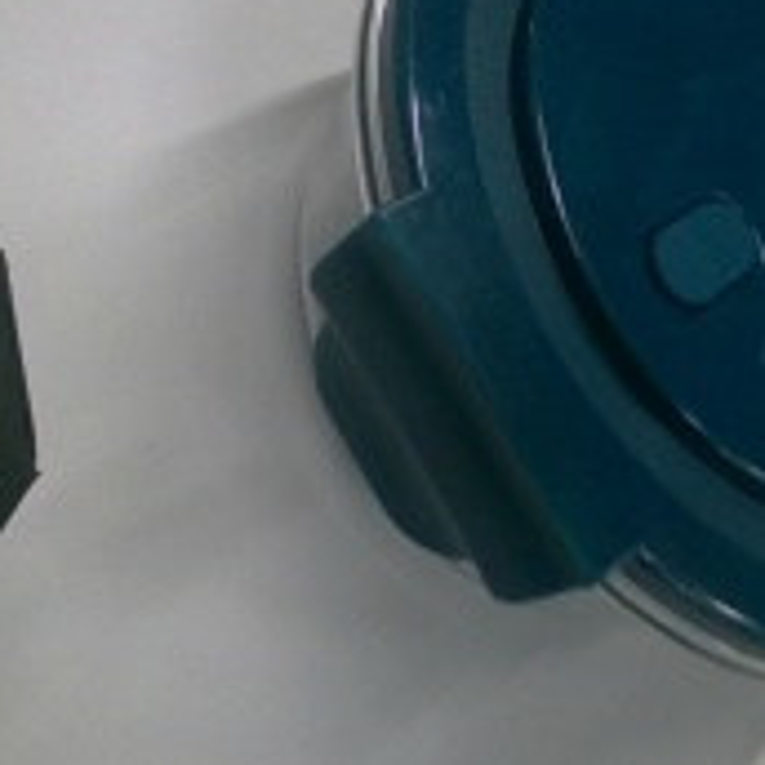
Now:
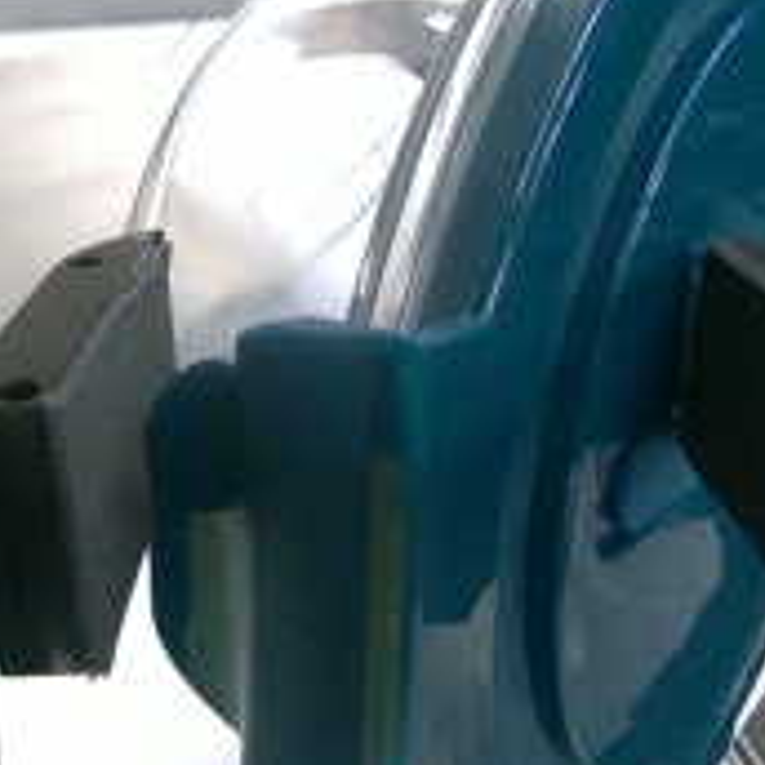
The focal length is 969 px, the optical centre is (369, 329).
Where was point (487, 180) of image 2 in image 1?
moved
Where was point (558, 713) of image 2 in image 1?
moved
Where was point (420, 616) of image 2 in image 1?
moved
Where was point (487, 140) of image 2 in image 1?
moved
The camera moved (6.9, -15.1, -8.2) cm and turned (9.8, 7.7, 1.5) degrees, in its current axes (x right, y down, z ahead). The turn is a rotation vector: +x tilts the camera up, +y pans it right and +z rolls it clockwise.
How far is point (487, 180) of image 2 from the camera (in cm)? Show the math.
Match in image 1: it moved, so can't triangulate
Estimated depth ≈ 8.4 cm
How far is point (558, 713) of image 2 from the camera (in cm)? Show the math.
Match in image 1: it moved, so can't triangulate
Estimated depth ≈ 10.6 cm
